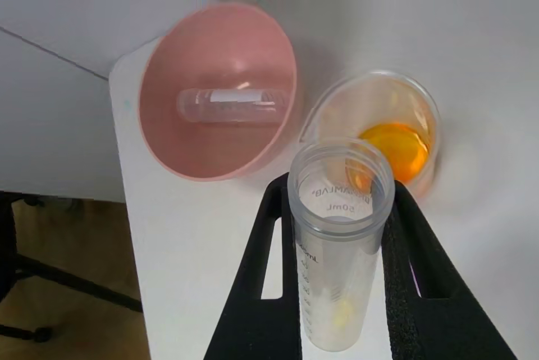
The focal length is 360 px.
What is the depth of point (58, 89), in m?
0.452
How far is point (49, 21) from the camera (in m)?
0.348
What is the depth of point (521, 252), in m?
0.281
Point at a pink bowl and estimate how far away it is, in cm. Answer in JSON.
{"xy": [225, 48], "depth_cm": 33.5}
